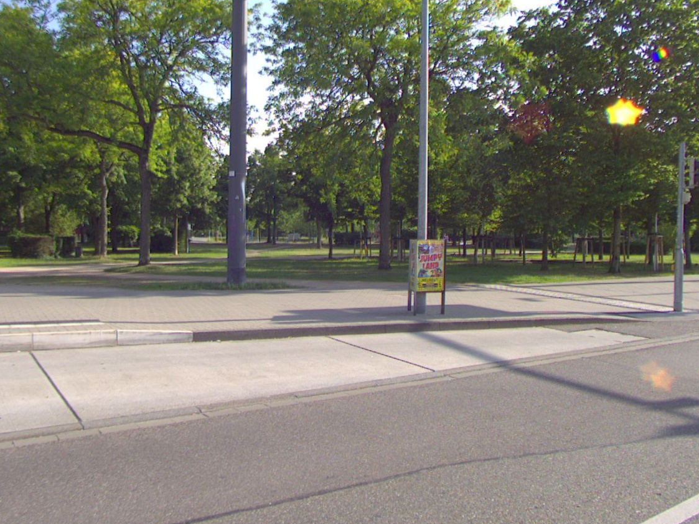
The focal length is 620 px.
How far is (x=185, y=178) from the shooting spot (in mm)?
38774

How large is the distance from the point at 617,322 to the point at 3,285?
13345mm

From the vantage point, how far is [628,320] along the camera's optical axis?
11792 mm

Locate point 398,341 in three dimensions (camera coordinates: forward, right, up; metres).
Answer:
(8.72, 0.65, -1.05)

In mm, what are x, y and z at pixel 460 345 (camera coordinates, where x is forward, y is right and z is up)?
(8676, 1486, -1089)

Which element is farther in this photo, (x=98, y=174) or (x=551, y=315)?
(x=98, y=174)

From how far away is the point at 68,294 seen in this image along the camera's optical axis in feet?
40.2

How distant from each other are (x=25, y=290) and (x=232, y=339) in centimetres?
741

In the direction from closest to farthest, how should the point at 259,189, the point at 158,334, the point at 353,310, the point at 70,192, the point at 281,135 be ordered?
the point at 158,334 < the point at 353,310 < the point at 281,135 < the point at 70,192 < the point at 259,189

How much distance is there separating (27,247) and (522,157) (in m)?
26.1

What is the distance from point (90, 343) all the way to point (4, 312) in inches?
96.1

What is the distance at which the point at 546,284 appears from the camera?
712 inches

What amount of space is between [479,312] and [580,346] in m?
2.21

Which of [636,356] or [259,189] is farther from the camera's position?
[259,189]

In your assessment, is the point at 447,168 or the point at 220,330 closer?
the point at 220,330

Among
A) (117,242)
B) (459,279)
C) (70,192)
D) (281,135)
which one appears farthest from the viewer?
(117,242)

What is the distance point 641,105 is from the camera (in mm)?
22636

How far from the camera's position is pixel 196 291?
542 inches

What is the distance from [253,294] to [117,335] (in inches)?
227

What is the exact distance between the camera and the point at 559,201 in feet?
73.6

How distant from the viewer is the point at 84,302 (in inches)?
423

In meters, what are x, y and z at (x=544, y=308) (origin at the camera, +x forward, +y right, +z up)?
(12.26, 3.65, -0.84)

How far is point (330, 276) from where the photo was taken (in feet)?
62.2
